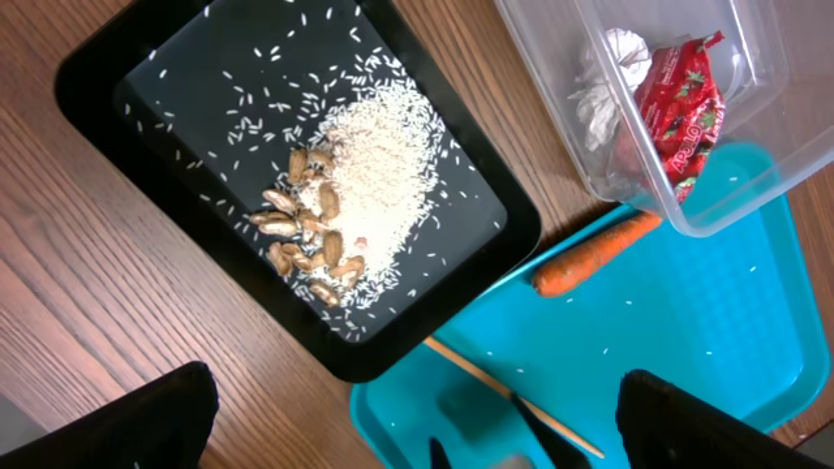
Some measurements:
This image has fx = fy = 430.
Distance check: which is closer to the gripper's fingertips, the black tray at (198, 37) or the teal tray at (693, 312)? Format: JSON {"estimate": "black tray"}
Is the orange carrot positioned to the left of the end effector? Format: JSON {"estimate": false}
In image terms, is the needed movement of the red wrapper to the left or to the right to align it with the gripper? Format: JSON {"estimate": "left"}
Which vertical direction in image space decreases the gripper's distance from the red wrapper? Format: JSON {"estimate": "up"}
